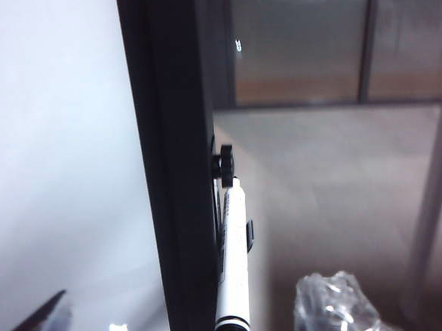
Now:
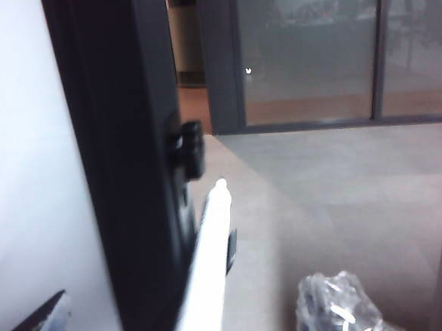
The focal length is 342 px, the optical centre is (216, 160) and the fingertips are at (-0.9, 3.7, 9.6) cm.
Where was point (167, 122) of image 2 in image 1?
[213, 148]
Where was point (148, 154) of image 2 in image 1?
[199, 171]
